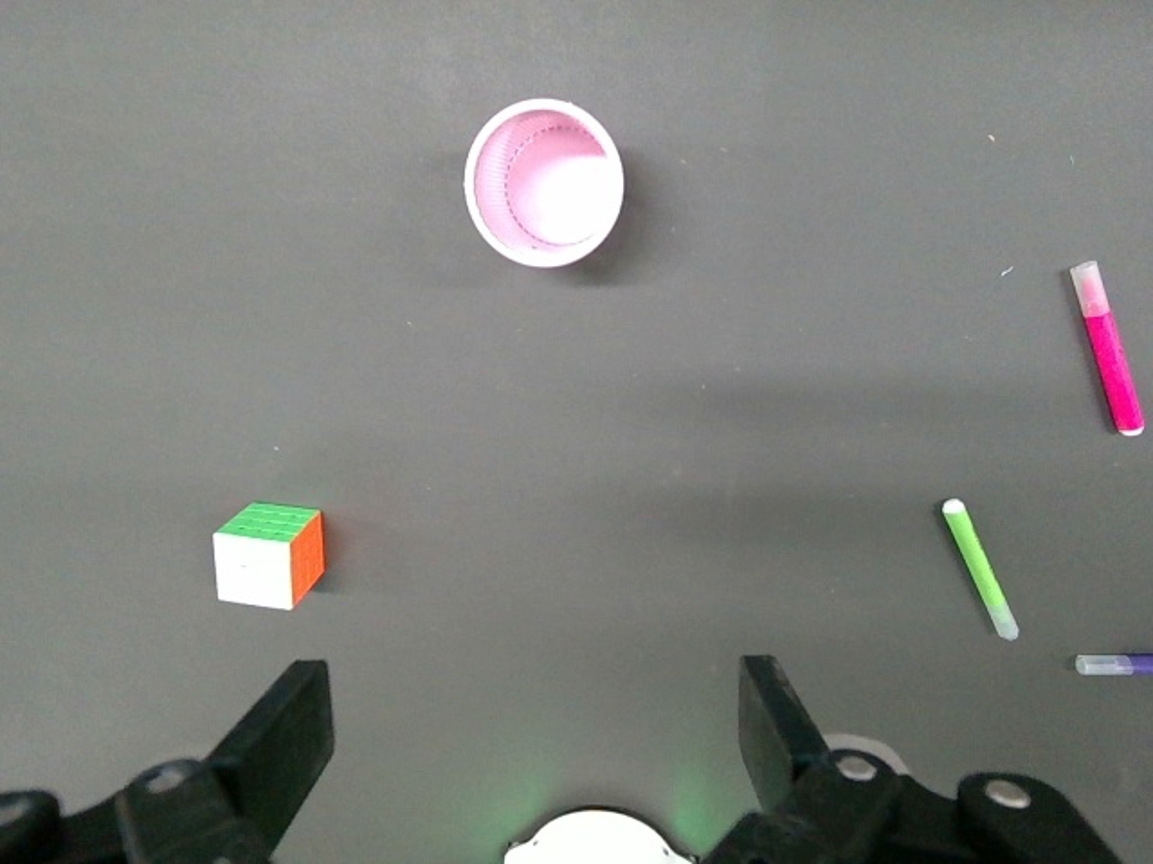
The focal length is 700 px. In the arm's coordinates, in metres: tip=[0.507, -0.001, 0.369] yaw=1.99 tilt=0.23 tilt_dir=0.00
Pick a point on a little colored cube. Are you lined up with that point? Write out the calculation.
Little colored cube: at (271, 548)
Spot straight below the gripper: (615, 374)
Offset right in the picture ≈ -0.265 m
Offset up in the picture ≈ -0.126 m
Picture right, in the arm's axes = (cos(yaw), sin(yaw)) = (cos(1.99), sin(1.99)) = (-0.407, 0.913)
Picture up, in the arm's axes = (-sin(yaw), cos(yaw)) = (-0.913, -0.407)
Move = offset right × picture right + offset up × picture up = -0.265 × (-0.407, 0.913) + (-0.126) × (-0.913, -0.407) = (0.223, -0.191) m
Goal = tip + move = (0.507, -0.001) + (0.223, -0.191) = (0.730, -0.192) m
Length of the move = √(0.223² + (-0.191)²) = 0.294 m
Lined up (within 0.02 m)? 0.294 ≥ 0.02, so no
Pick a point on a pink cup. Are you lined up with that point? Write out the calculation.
Pink cup: at (543, 170)
Spot straight below the gripper: (615, 374)
Offset right in the picture ≈ -0.047 m
Offset up in the picture ≈ 0.145 m
Picture right, in the arm's axes = (cos(yaw), sin(yaw)) = (cos(1.99), sin(1.99)) = (-0.407, 0.913)
Picture up, in the arm's axes = (-sin(yaw), cos(yaw)) = (-0.913, -0.407)
Move = offset right × picture right + offset up × picture up = -0.047 × (-0.407, 0.913) + 0.145 × (-0.913, -0.407) = (-0.113, -0.102) m
Goal = tip + move = (0.507, -0.001) + (-0.113, -0.102) = (0.394, -0.103) m
Length of the move = √((-0.113)² + (-0.102)²) = 0.152 m
Lined up (within 0.02 m)? 0.152 ≥ 0.02, so no
